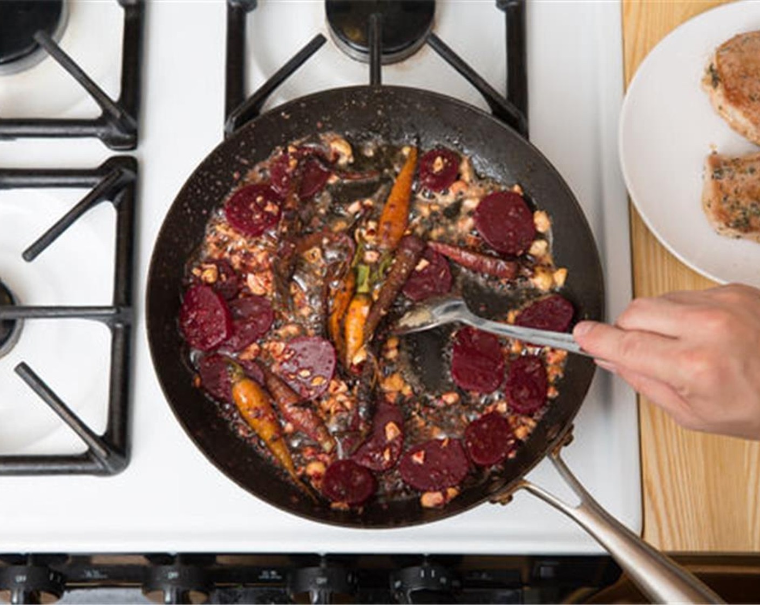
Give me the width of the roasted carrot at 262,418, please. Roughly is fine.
2 cm.
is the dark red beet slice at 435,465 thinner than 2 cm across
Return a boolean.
False
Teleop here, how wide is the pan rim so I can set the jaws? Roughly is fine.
30 cm.
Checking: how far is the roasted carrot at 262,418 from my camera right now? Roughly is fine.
93 cm.
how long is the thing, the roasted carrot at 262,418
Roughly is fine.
10 cm.
